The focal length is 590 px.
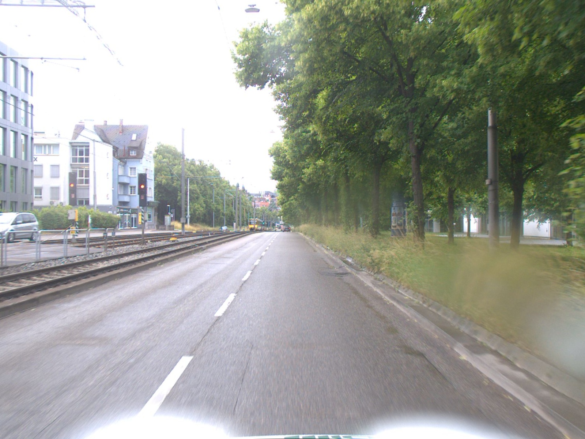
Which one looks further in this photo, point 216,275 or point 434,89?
point 216,275

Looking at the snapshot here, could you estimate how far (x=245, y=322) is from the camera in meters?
9.25

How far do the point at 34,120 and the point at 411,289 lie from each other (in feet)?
216

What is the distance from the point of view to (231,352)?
711 cm

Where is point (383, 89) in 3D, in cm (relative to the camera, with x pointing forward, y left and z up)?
(1712, -265, 360)

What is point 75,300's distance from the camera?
1132cm

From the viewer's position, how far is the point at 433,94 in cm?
1450

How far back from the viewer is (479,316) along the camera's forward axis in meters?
7.71

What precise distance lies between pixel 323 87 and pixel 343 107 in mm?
1497

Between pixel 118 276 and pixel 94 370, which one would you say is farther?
pixel 118 276

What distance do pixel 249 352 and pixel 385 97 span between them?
36.9 ft

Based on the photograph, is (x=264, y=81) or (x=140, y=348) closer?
(x=140, y=348)

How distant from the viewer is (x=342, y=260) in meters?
23.2

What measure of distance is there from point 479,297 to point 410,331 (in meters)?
1.72

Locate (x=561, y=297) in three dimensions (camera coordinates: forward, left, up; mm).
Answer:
(6033, -2757, -765)

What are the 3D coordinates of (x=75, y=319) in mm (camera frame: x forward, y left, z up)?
(9174, 3355, -1469)

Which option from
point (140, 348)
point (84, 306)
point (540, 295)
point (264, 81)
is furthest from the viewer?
point (264, 81)

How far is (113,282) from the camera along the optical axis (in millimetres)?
14361

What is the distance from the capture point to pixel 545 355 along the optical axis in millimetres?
5841

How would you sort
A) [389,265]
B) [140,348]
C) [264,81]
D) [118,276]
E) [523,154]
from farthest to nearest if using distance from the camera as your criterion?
[523,154] → [264,81] → [118,276] → [389,265] → [140,348]

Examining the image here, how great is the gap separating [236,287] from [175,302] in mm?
2883

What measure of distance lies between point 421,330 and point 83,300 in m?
6.34

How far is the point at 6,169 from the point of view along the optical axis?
6044 centimetres
